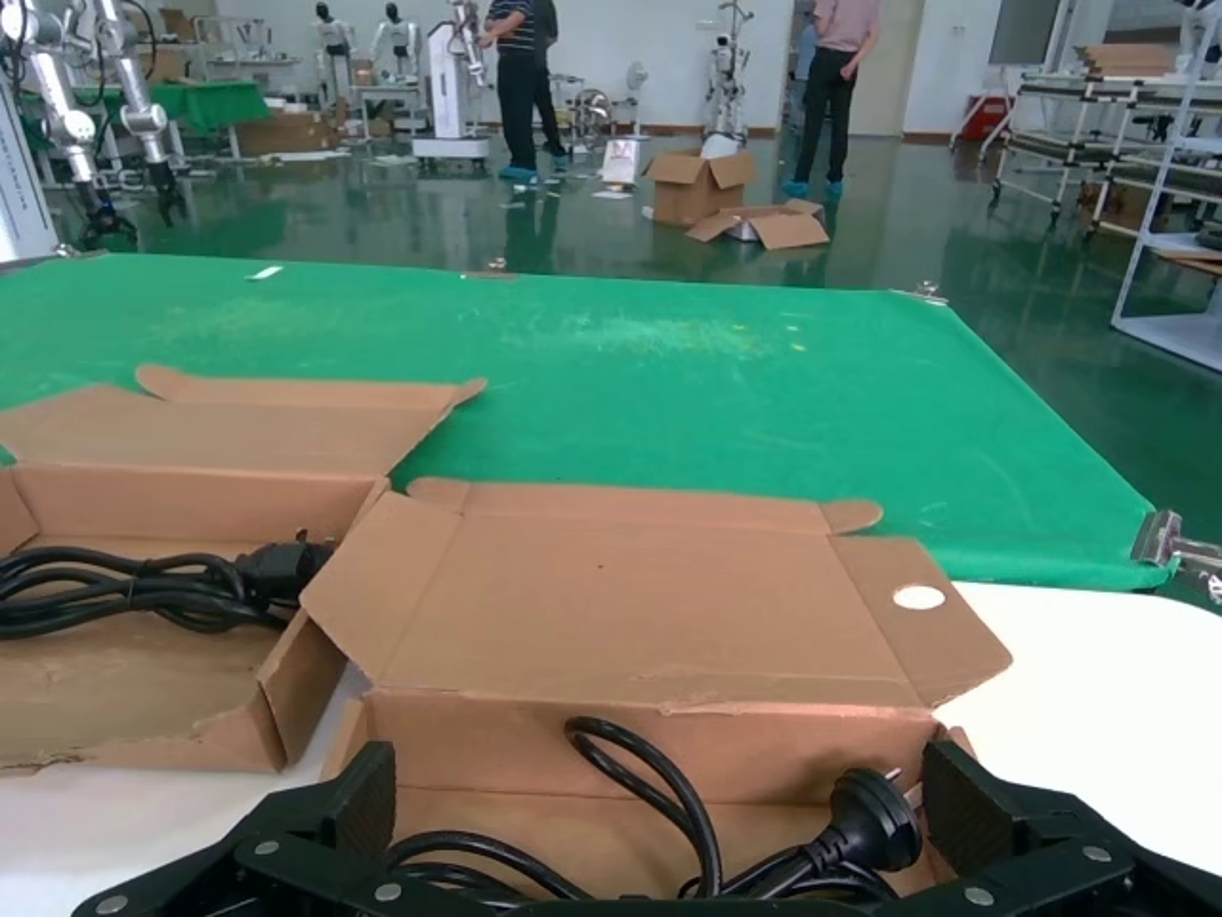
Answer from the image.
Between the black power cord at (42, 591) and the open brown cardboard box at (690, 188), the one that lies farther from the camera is the open brown cardboard box.
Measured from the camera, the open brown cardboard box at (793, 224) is 354.8 cm away.
